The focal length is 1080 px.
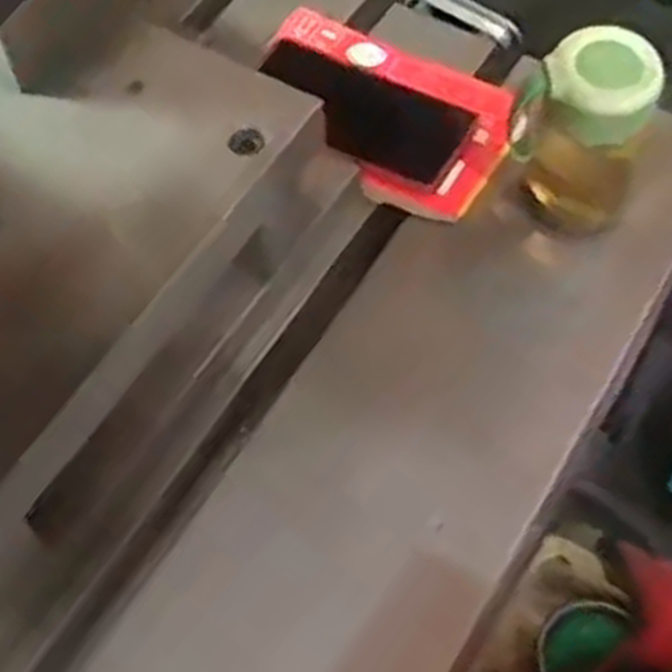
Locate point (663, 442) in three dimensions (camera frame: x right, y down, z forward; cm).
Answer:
(49.2, 16.0, 163.3)

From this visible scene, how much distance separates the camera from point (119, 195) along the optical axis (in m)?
0.642

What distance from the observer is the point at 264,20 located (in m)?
0.815

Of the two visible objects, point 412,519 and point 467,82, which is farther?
point 467,82

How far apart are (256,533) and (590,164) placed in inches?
12.73

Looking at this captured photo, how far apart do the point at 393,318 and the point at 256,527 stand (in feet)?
0.533

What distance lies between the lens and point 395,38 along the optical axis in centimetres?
81.0

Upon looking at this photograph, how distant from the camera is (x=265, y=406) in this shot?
27.68 inches

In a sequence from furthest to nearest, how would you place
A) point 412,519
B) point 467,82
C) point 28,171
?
point 467,82 → point 412,519 → point 28,171

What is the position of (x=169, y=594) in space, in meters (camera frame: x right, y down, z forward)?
(-0.101, 0.157, 0.658)

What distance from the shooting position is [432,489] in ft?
2.297

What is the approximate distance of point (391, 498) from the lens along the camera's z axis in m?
0.700

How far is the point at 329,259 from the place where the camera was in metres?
0.720

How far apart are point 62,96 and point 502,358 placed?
0.321 meters

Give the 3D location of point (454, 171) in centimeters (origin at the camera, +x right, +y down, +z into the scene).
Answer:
(8.1, -11.2, 73.8)

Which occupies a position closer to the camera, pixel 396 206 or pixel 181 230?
pixel 181 230

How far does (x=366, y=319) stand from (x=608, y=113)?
204mm

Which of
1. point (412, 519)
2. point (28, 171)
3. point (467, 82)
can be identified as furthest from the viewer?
point (467, 82)

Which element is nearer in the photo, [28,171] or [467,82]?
[28,171]

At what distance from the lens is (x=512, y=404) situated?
70.6 cm

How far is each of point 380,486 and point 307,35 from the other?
33.9 centimetres

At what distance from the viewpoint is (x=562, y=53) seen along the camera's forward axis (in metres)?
0.628

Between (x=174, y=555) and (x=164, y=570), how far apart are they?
11mm
